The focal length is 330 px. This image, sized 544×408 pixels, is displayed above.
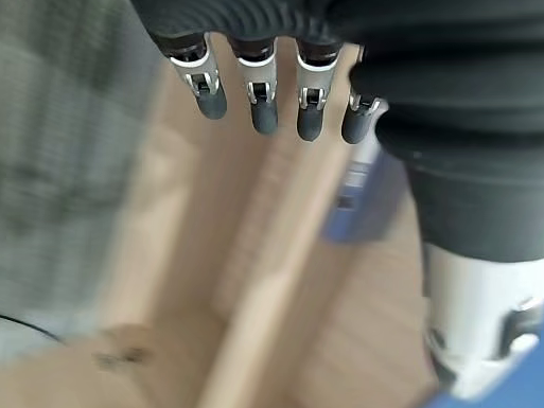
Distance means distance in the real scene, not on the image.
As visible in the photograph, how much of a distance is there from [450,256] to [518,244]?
0.046ft

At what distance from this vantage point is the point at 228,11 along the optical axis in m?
0.076

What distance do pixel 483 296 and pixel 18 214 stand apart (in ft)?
2.574

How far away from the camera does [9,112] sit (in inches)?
22.70

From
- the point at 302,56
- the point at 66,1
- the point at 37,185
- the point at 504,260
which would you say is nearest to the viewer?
the point at 504,260

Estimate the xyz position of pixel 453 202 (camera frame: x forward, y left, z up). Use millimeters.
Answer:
(68, -38, 0)

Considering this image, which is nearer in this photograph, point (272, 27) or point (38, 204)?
point (272, 27)

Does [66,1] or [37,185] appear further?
[37,185]

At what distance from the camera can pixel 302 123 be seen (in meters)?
0.187

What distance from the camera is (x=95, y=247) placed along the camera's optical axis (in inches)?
30.82

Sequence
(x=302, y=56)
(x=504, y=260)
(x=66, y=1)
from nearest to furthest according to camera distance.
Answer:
1. (x=504, y=260)
2. (x=302, y=56)
3. (x=66, y=1)

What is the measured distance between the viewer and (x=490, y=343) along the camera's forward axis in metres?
0.077

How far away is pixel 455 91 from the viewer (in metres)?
0.055

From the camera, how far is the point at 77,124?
0.655 meters

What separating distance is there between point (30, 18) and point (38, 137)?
192 millimetres

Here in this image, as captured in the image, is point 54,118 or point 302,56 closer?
point 302,56

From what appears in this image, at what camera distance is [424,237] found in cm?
8.0

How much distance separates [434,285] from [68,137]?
72.8cm

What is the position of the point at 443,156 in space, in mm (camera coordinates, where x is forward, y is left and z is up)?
(63, -33, 9)

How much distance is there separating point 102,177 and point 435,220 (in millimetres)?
768

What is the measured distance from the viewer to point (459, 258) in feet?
0.240

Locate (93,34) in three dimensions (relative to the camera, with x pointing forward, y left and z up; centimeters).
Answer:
(60.8, 31.3, 29.9)

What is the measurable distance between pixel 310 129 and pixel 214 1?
121 mm
